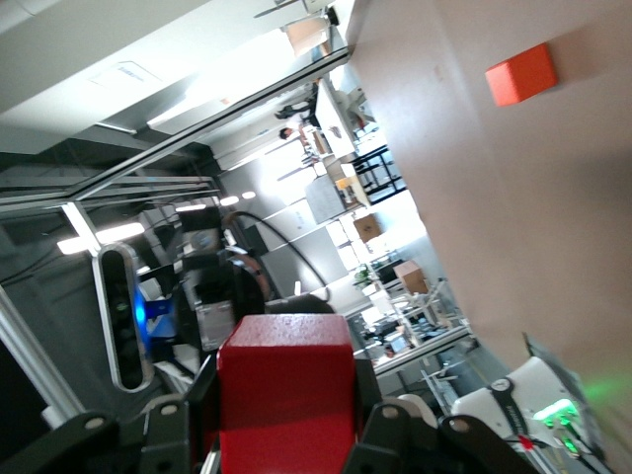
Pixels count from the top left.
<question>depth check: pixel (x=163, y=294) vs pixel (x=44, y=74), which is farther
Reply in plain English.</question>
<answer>I'd go with pixel (x=44, y=74).</answer>
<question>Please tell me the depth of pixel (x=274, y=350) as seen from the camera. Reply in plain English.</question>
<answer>I'd say 13.6 cm.</answer>
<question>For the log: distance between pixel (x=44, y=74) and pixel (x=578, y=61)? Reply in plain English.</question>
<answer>Best guess: 305.4 cm.</answer>
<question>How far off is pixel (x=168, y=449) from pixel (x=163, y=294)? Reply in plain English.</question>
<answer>Best guess: 22.4 cm.</answer>
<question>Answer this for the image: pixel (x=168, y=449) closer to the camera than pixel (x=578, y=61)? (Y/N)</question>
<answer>Y</answer>
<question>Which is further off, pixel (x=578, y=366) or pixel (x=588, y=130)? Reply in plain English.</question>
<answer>Pixel (x=578, y=366), it's more distant.</answer>
